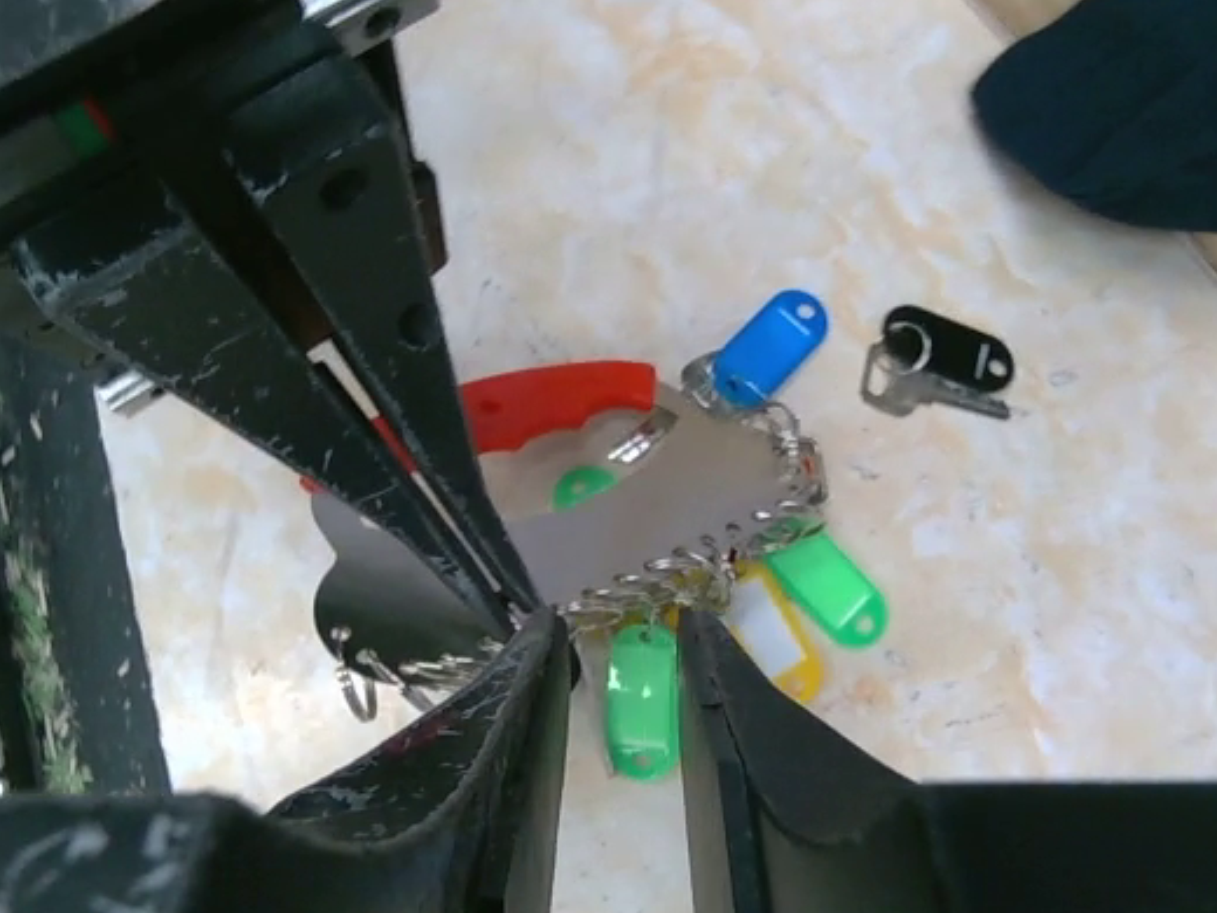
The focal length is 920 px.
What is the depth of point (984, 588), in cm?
30.0
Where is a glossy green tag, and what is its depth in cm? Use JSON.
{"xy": [815, 570], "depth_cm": 29.0}
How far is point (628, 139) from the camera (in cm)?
31.9
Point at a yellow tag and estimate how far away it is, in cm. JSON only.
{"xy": [761, 621], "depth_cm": 28.9}
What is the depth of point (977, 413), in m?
0.312
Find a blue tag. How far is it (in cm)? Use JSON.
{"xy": [778, 340], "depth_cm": 30.2}
